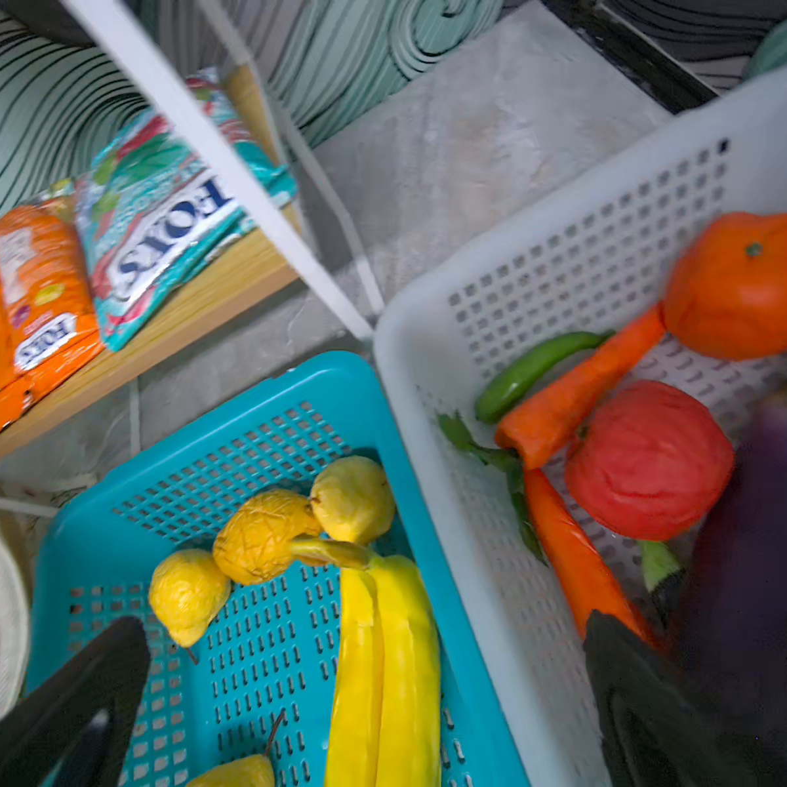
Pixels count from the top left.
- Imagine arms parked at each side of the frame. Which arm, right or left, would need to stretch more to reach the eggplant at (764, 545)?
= left
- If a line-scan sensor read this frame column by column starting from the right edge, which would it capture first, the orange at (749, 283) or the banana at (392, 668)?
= the orange
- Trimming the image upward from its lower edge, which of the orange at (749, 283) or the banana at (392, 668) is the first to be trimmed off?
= the banana
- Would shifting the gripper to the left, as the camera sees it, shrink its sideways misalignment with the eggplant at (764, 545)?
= no
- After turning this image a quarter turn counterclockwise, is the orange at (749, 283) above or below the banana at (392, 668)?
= above
